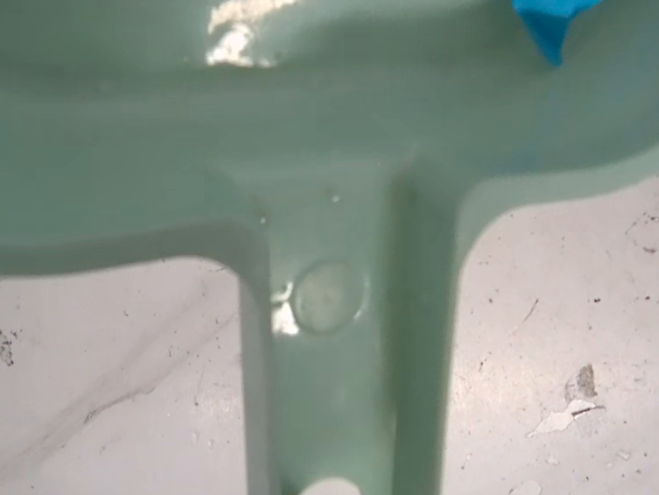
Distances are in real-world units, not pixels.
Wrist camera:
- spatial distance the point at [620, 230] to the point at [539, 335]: 7cm
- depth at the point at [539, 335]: 34cm
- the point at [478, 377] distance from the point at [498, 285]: 5cm
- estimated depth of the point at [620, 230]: 33cm
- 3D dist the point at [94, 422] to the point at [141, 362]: 5cm
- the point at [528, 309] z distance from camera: 34cm
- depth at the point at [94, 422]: 35cm
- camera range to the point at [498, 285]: 34cm
